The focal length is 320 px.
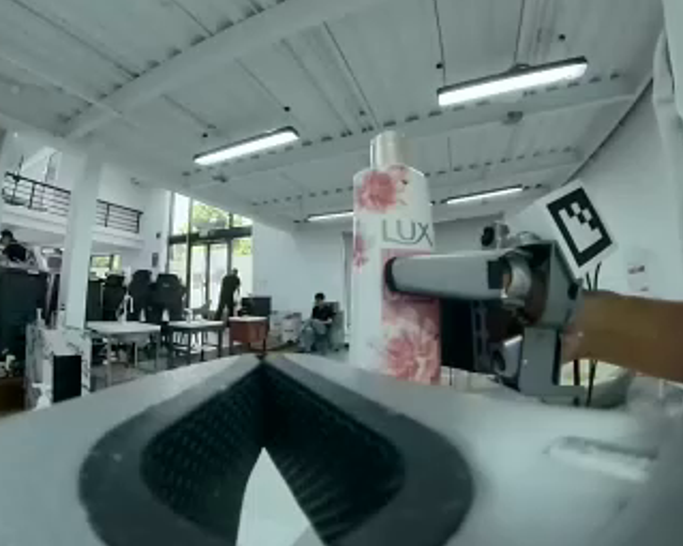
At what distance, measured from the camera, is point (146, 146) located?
3059 mm

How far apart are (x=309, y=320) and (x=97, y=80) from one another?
17.119 feet

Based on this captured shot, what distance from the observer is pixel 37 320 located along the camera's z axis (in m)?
2.055

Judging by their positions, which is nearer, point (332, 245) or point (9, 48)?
point (9, 48)

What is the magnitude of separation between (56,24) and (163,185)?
8.428 ft

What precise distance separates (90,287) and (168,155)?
186.7 centimetres

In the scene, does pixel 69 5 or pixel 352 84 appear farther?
pixel 352 84

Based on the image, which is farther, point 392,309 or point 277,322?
point 277,322

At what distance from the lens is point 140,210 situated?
4909 millimetres

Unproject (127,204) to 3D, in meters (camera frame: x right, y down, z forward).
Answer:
(-3.704, -1.097, 4.695)

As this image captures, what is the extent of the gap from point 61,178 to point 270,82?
6.346 meters

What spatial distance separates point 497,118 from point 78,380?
14.817 feet

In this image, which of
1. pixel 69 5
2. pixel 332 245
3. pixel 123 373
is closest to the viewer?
pixel 69 5

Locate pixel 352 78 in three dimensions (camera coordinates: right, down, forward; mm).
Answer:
(158, -1555, 2350)

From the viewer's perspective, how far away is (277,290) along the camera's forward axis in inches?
222.71

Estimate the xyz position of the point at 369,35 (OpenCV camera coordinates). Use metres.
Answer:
(0.282, -1.596, 1.883)

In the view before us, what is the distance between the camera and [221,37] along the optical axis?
1.622 meters

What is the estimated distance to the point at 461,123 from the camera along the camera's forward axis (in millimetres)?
3017

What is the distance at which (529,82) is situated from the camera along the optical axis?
6.644ft

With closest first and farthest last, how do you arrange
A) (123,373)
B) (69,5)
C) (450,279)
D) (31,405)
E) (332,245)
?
(450,279)
(69,5)
(31,405)
(123,373)
(332,245)

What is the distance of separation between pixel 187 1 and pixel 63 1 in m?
0.813

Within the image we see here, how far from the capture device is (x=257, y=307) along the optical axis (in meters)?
5.624

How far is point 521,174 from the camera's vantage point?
4.674 metres
